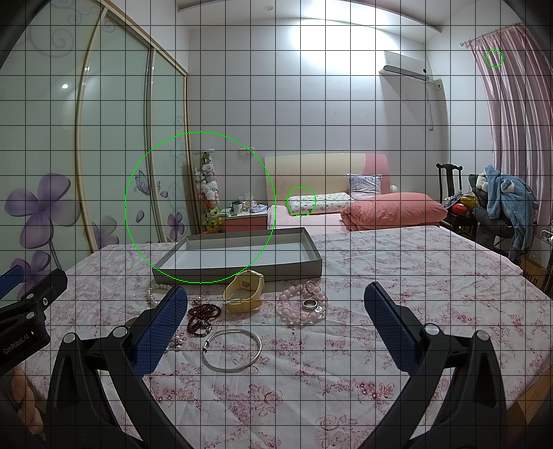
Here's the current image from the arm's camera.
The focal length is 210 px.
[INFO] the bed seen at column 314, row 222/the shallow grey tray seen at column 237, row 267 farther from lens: bed
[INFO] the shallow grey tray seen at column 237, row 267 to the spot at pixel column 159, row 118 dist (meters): 1.84
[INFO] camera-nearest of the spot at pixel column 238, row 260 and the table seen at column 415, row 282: table seen at column 415, row 282
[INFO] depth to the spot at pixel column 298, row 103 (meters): 2.13
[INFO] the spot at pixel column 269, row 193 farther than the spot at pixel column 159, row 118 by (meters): 0.78
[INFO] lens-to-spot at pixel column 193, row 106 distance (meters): 2.11
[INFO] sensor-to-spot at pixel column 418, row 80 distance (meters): 1.99
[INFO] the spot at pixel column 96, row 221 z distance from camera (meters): 0.88
